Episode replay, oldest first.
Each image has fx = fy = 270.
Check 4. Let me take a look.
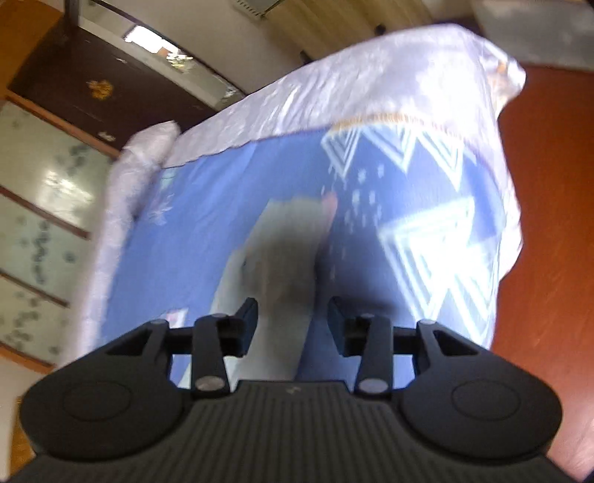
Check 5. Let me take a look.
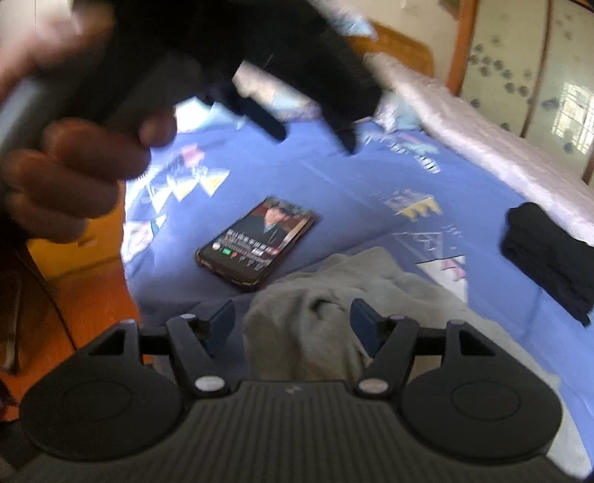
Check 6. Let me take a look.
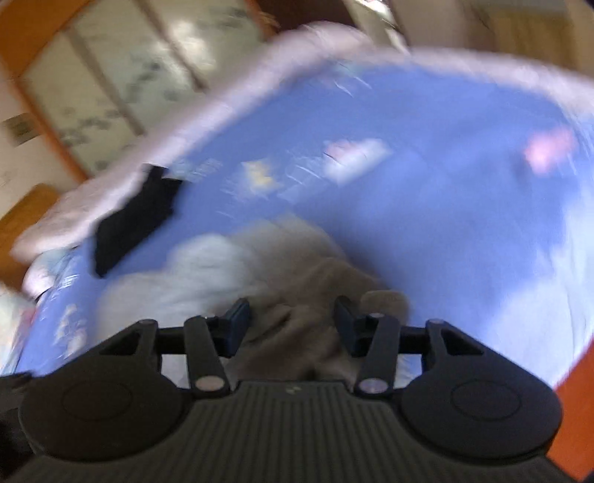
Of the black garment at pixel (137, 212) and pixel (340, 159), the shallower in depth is pixel (340, 159).
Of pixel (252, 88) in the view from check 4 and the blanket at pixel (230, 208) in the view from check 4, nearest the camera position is the blanket at pixel (230, 208) in the view from check 4.
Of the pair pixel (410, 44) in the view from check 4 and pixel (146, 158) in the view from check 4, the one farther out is pixel (146, 158) in the view from check 4.
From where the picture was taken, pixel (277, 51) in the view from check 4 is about 1486 millimetres away.
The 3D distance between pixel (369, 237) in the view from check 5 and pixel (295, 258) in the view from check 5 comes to 122 millimetres.
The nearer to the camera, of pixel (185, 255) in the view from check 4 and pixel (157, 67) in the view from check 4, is pixel (185, 255) in the view from check 4.
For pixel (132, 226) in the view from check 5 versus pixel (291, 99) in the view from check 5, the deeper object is pixel (291, 99) in the view from check 5.
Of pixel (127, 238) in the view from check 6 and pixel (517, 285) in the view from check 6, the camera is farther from pixel (127, 238) in the view from check 6.
